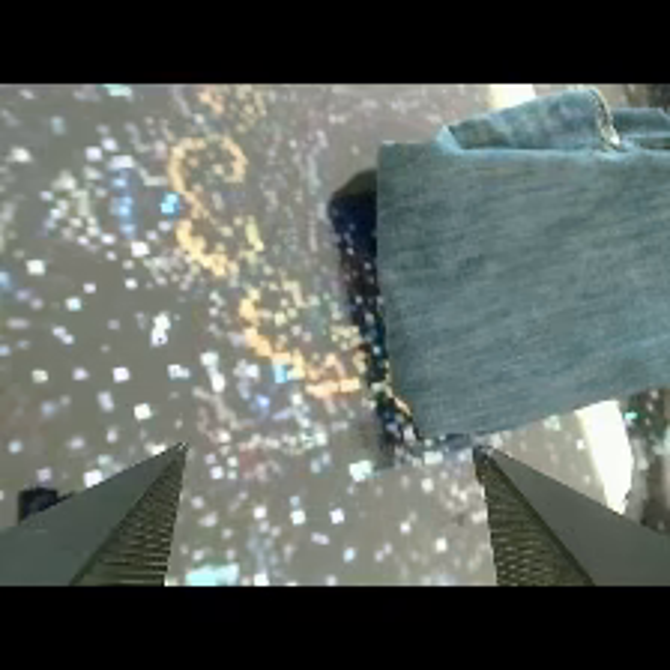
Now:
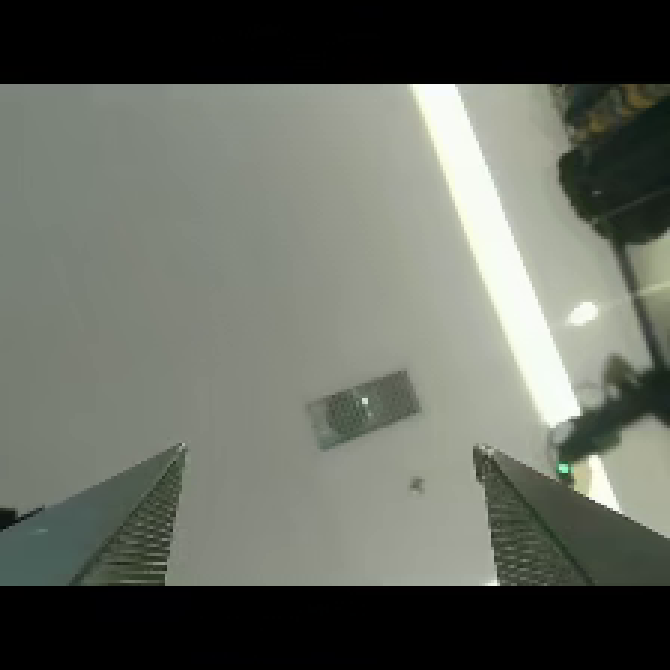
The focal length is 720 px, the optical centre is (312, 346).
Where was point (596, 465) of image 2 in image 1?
out of view
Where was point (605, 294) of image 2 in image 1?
out of view
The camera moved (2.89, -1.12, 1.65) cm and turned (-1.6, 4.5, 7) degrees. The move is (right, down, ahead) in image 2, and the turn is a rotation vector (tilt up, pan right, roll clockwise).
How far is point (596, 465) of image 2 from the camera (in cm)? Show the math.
Match in image 1: out of view, so can't triangulate
Depth by eye ≈ 56.6 cm
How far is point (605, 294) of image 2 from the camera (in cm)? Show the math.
Match in image 1: out of view, so can't triangulate
Depth by eye ≈ 61.2 cm
